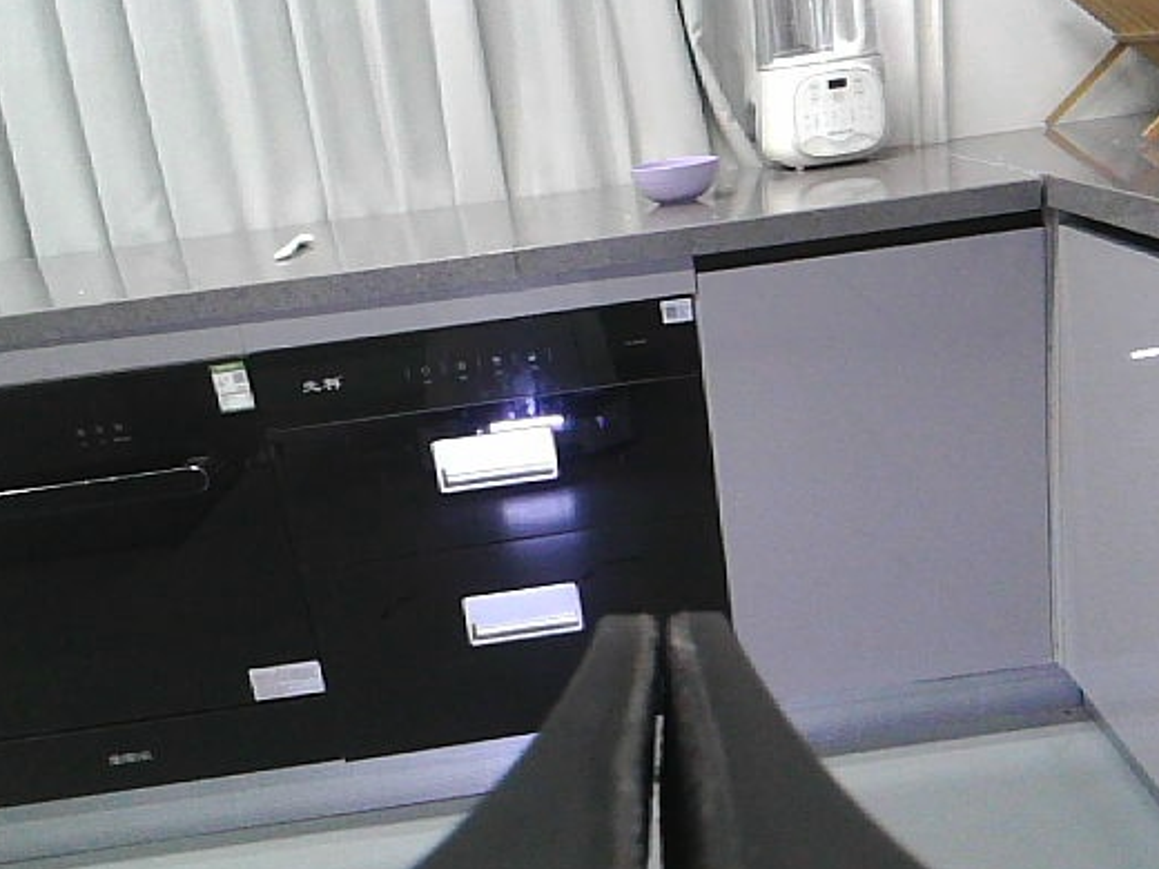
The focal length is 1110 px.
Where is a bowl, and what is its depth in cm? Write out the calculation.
Position in the image: (669, 181)
Edges: (637, 184), (715, 175)
Size in pixels = sqrt((715 - 637)^2 + (184 - 175)^2) = 79 px
True size: about 11.3 cm
Distance from the camera = focal length * true size / size in pixels = 1110 * 11.3 / 79 = 158.8 cm
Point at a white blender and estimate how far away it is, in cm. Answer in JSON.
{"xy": [816, 96], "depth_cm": 179.5}
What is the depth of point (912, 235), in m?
1.451
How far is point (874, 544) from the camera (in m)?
1.592
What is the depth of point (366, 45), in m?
1.941
